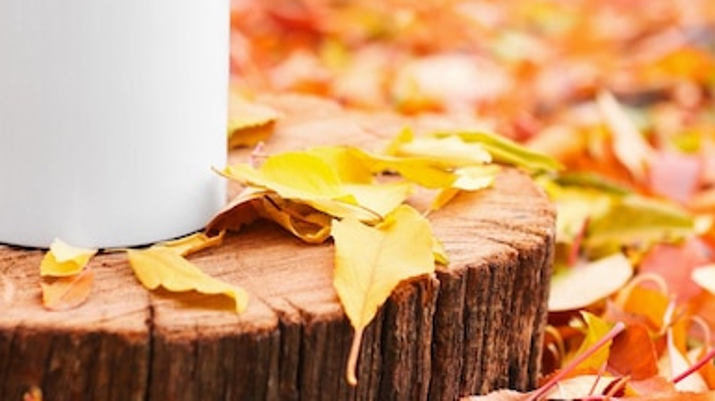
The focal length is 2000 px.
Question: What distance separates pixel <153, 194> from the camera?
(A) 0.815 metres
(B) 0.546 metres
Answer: (B)

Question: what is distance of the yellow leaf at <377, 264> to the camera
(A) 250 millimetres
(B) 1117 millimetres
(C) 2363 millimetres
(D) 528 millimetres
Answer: (D)

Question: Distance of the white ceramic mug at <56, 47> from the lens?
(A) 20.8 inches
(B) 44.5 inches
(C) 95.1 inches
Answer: (A)

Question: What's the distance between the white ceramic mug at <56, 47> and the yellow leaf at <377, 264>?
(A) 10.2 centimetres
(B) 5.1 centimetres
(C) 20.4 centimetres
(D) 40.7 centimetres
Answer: (A)

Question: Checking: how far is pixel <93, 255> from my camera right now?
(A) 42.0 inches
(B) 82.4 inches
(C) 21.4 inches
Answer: (C)

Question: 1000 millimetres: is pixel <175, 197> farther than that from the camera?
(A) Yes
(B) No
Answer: (B)

